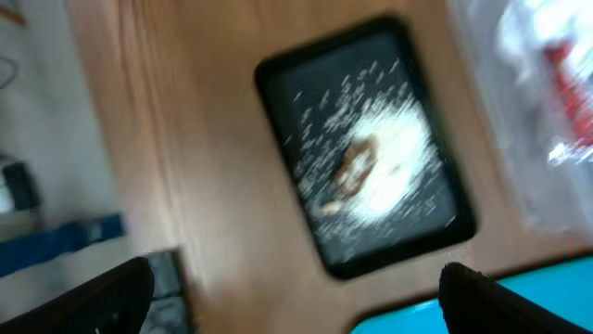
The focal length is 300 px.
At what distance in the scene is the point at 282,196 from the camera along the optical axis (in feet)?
1.267

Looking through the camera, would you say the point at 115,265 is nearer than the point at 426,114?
No

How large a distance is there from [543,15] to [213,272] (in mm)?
498

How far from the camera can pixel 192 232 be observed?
1.302ft

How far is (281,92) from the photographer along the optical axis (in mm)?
380

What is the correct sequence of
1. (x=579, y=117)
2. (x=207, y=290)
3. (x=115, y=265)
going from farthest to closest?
(x=115, y=265)
(x=207, y=290)
(x=579, y=117)

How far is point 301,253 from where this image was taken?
0.386 meters

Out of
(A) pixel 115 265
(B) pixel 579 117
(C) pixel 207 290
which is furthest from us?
(A) pixel 115 265

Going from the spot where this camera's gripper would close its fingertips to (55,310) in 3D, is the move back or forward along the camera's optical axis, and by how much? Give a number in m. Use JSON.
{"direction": "back", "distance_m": 0.035}

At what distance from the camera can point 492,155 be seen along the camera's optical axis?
0.364 meters

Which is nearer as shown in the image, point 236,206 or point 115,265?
point 236,206

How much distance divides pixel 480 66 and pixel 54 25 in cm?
162.6

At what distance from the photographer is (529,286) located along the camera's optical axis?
14.35 inches

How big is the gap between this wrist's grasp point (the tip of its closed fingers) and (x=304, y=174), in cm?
28.7

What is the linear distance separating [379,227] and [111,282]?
339 millimetres

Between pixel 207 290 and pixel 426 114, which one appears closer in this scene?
pixel 426 114

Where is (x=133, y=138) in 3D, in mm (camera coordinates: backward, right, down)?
(-399, -219, -39)

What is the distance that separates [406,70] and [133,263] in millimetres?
364

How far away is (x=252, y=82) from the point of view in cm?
38.4

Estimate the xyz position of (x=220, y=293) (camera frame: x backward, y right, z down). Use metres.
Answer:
(-0.396, -0.102, 0.166)

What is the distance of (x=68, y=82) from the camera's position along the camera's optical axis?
1273 mm

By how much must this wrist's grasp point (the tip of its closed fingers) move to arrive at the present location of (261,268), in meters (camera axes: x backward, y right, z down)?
(-0.296, -0.046, 0.097)

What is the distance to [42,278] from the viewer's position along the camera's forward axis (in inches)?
50.87

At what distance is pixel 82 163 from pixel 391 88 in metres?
1.384

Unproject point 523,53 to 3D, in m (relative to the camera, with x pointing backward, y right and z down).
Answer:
(-0.343, 0.260, -0.132)

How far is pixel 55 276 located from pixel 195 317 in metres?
1.305

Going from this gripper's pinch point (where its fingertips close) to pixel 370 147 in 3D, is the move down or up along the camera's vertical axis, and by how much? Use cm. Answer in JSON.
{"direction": "up", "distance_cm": 5.9}
